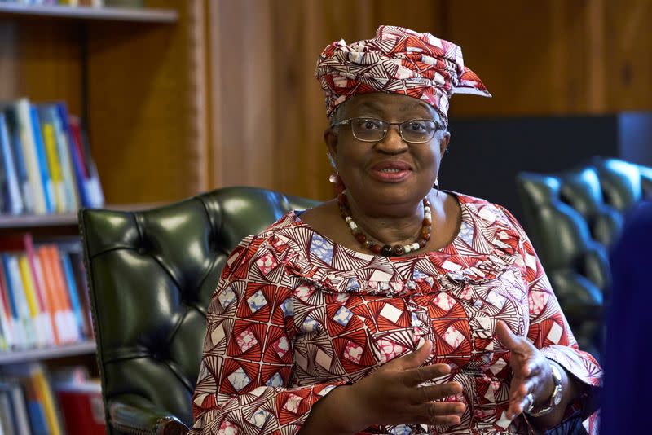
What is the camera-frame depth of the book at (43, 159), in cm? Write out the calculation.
Opposite edges: (32, 104), (52, 212)
Actual size across the view ≈ 31.7 cm
Size in the image = √((52 - 32)² + (212 - 104)²) = 110 px
Focal length ≈ 1690 px
Depth = focal length × actual size / size in the image = 1690 × 31.7 / 110 = 487.0 cm
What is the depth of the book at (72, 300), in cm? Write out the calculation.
Opposite edges: (62, 250), (83, 338)
Actual size across the view ≈ 26.5 cm
Size in the image = √((83 - 62)² + (338 - 250)²) = 90 px
Depth = focal length × actual size / size in the image = 1690 × 26.5 / 90 = 497.6 cm
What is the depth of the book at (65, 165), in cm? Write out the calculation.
Opposite edges: (55, 105), (73, 212)
Actual size across the view ≈ 31.8 cm
Size in the image = √((73 - 55)² + (212 - 105)²) = 109 px
Depth = focal length × actual size / size in the image = 1690 × 31.8 / 109 = 493.0 cm
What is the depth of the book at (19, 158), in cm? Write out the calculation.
Opposite edges: (7, 104), (23, 213)
Actual size across the view ≈ 31.3 cm
Size in the image = √((23 - 7)² + (213 - 104)²) = 110 px
Depth = focal length × actual size / size in the image = 1690 × 31.3 / 110 = 480.9 cm
